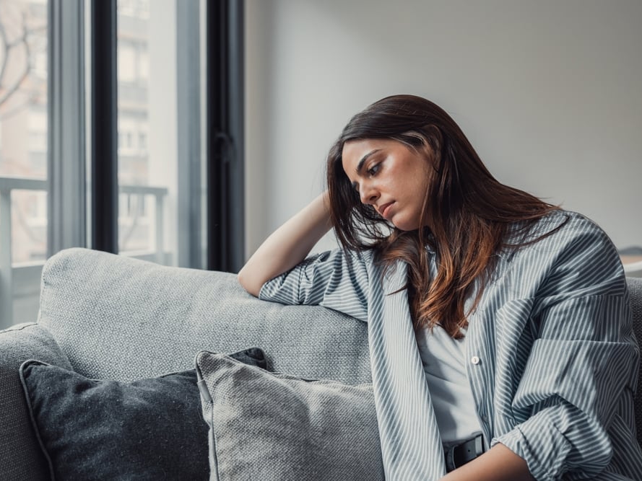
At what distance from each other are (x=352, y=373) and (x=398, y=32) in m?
2.34

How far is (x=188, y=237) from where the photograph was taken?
2668mm

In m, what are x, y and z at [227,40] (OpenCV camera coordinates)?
(-0.41, -0.89, 2.77)

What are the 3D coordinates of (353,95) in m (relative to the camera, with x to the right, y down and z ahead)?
(0.16, -0.72, 3.10)

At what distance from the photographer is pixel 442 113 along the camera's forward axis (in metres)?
1.19

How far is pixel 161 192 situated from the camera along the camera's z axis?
2568 millimetres

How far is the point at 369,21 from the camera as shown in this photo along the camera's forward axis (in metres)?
3.10

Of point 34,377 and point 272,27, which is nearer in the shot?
point 34,377

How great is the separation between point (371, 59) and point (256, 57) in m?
0.57

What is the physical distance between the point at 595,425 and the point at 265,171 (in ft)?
7.94

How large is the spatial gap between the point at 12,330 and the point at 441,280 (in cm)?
77

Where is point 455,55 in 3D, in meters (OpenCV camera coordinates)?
(0.66, -0.91, 3.05)

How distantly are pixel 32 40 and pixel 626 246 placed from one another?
2.68m

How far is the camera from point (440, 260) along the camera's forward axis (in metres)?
1.18

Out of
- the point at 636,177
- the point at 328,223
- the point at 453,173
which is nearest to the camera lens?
the point at 453,173

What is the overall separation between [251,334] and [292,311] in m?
0.10

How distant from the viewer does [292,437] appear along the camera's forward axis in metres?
0.92

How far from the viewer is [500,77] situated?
303cm

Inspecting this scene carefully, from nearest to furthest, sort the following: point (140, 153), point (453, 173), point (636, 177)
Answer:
point (453, 173)
point (140, 153)
point (636, 177)

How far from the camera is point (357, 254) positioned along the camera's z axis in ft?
4.26

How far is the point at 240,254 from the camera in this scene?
2.86 m

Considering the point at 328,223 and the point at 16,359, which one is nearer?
the point at 16,359

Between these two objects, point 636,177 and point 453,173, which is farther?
point 636,177
